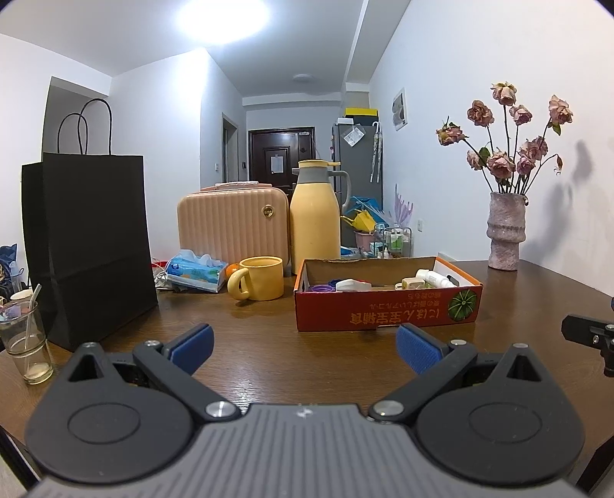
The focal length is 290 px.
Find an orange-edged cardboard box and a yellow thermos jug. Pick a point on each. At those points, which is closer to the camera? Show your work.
Orange-edged cardboard box: pixel (321, 312), depth ≈ 45.1 cm
Yellow thermos jug: pixel (314, 208), depth ≈ 73.9 cm
Depths: 45.1 < 73.9
Closer to the camera: orange-edged cardboard box
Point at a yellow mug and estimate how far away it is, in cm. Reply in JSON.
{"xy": [259, 277], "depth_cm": 59.4}
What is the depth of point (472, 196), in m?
1.297
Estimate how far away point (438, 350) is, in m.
0.099
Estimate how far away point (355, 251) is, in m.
3.185
